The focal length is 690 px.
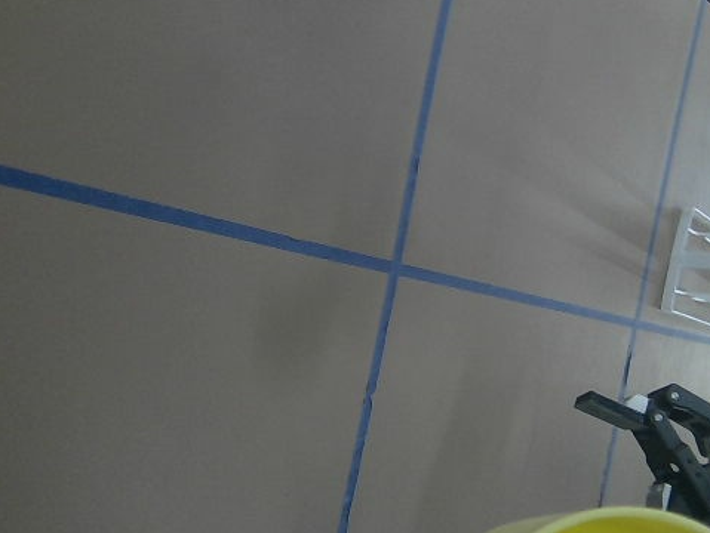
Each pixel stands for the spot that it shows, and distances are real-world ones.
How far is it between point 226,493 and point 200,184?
0.20 meters

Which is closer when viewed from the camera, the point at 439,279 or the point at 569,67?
the point at 439,279

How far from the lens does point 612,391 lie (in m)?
0.77

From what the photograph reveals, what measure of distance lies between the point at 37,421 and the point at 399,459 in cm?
28.4

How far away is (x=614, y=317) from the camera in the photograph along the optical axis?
0.76 meters

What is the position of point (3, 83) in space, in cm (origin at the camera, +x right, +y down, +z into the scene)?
(-17.5, -9.1, 36.1)

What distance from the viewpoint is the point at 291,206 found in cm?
47.4

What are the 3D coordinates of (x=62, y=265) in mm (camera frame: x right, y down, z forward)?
(-158, 0, 385)

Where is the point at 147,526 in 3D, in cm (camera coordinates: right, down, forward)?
(-12.8, 16.1, 42.7)

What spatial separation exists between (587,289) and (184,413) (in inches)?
17.86

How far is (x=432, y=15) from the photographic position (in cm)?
53.9

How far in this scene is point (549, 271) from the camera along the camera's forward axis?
0.67 metres

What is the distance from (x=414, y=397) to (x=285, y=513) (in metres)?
0.14

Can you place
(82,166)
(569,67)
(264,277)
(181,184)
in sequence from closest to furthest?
(82,166), (181,184), (264,277), (569,67)

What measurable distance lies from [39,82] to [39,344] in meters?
0.14

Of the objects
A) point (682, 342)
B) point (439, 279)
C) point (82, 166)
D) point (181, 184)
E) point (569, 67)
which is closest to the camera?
point (82, 166)

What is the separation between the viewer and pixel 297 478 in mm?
495

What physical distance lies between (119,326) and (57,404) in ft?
0.18

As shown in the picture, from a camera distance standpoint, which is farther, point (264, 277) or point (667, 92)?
point (667, 92)

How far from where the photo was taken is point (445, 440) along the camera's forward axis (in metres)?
0.59

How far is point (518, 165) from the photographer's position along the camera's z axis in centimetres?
62.2

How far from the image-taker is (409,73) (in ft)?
1.74

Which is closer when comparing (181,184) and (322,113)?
(181,184)
